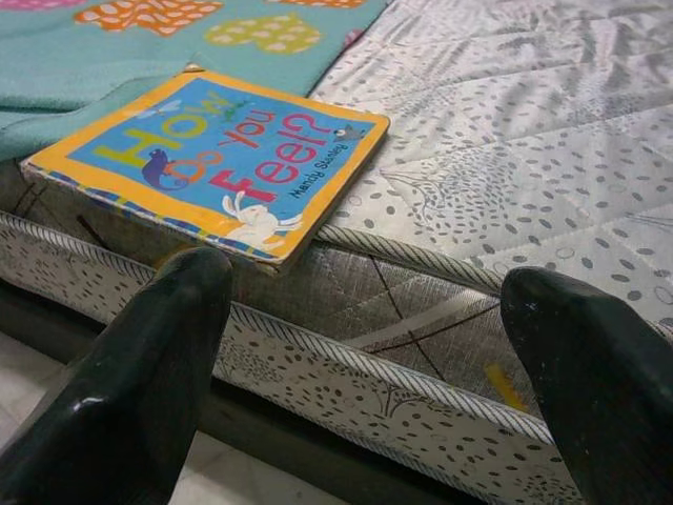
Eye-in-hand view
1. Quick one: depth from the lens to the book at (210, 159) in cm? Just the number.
27
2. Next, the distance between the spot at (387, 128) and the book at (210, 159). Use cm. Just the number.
12
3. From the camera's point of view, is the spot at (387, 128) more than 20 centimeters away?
yes
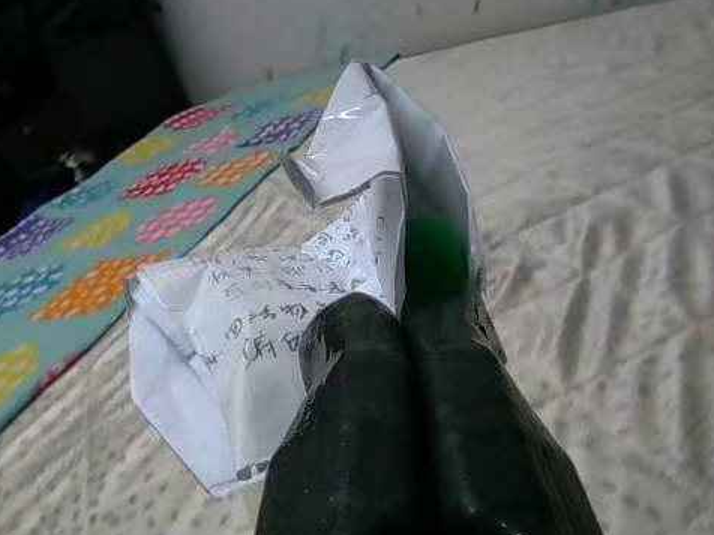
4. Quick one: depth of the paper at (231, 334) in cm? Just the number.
12
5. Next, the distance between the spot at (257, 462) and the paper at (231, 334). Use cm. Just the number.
3
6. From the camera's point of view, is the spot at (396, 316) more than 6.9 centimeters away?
yes
